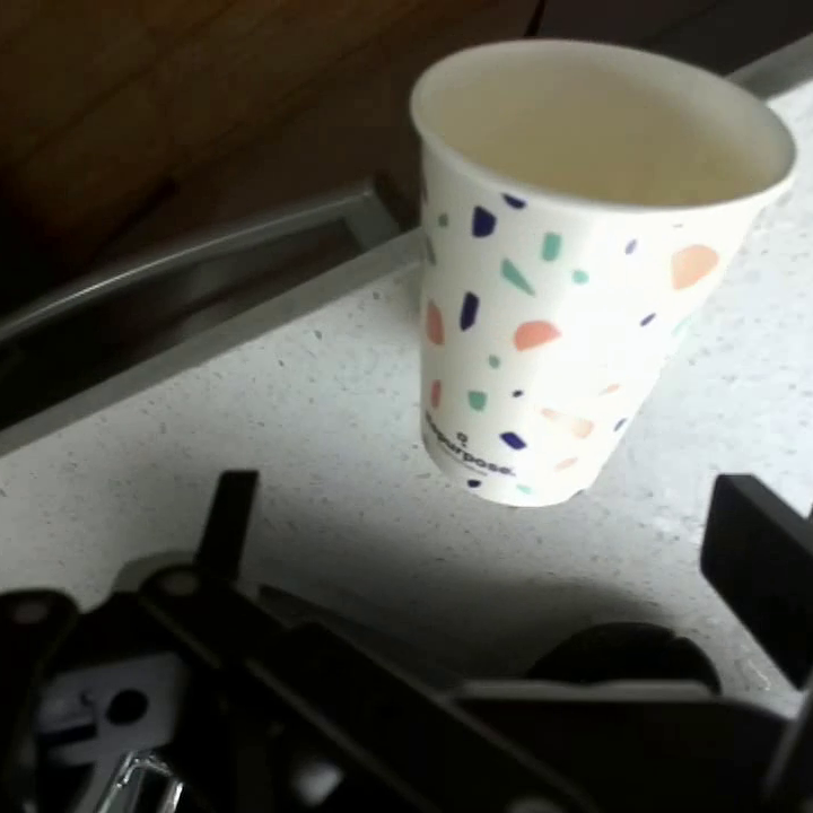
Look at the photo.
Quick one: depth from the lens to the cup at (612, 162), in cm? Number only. 17.6
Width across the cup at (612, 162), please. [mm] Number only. 73
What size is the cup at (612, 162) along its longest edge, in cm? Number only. 10.9
